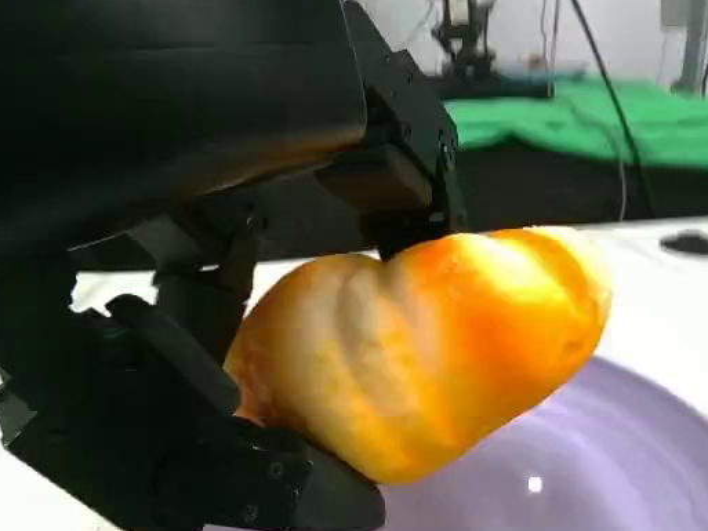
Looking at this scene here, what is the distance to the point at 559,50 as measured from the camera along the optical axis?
62.57 inches

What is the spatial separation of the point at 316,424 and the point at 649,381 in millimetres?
172

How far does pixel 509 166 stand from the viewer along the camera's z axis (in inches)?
19.88

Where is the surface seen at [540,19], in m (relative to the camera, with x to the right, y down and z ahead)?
(0.539, -0.713, 1.569)

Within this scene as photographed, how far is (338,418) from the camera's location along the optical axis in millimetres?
109

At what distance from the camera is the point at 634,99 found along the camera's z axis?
2.323 ft

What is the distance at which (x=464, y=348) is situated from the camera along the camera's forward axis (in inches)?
4.22

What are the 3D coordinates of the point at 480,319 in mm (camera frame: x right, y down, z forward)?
(25, 11, 107)

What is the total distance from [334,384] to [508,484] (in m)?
0.127

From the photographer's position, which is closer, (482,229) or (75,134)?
(75,134)

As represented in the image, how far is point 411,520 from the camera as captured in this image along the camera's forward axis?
0.189 m

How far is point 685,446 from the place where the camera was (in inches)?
7.63

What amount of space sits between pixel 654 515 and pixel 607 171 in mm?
396

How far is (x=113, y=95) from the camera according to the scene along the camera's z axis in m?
0.060

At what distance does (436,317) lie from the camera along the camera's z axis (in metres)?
0.109

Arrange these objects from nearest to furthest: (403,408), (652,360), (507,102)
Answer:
(403,408) < (652,360) < (507,102)

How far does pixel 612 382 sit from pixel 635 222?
0.347m

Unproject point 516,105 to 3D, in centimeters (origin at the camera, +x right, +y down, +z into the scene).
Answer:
(20.4, -20.1, 68.0)

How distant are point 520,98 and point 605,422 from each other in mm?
631

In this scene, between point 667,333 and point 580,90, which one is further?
point 580,90

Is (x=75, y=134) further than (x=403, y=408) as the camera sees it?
No

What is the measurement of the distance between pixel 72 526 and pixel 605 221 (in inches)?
19.41

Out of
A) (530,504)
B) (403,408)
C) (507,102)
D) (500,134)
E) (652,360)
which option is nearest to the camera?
(403,408)
